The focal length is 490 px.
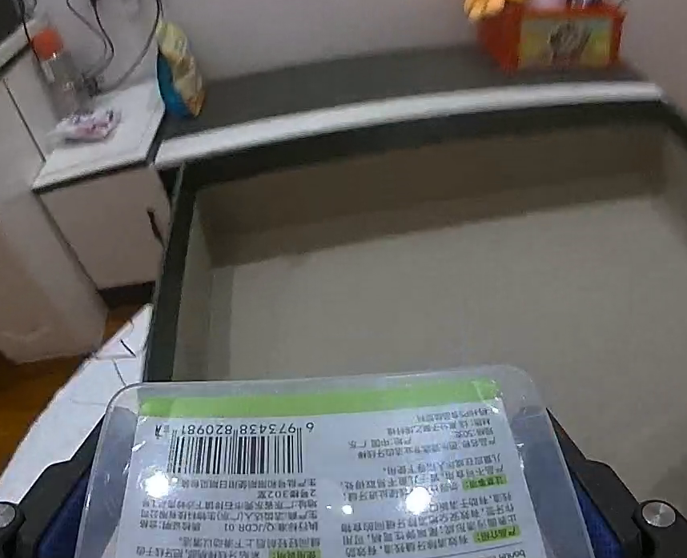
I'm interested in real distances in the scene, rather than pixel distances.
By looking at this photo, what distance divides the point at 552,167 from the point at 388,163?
0.09 metres

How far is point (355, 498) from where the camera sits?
7.5 cm

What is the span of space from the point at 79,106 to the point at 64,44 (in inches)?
7.21

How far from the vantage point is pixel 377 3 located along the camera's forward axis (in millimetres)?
1050

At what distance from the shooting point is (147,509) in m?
0.07

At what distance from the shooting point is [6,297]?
913 millimetres

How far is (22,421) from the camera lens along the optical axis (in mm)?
982

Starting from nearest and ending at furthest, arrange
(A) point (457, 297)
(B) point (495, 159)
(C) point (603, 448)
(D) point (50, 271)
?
(C) point (603, 448), (A) point (457, 297), (B) point (495, 159), (D) point (50, 271)

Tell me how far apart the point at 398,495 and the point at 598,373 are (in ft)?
0.48

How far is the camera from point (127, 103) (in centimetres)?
103.6

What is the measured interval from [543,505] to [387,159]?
194 mm

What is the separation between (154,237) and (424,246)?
91.1cm

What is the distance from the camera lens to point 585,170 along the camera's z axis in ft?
0.82

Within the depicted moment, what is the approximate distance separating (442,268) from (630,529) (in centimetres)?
17.2

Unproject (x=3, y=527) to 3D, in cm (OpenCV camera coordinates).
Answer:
(-5.7, 4.3, 6.1)

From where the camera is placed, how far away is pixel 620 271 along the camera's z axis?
0.22 m

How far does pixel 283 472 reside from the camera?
78mm

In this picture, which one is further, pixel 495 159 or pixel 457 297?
pixel 495 159

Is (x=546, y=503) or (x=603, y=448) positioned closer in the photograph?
(x=546, y=503)

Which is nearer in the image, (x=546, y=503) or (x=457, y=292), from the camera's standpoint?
(x=546, y=503)

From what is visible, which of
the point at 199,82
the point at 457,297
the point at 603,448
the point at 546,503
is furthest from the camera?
the point at 199,82

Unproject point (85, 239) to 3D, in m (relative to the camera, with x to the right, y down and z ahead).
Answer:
(-0.584, -0.089, 1.010)

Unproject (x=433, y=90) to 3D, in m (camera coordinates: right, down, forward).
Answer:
(0.191, -0.394, 0.969)
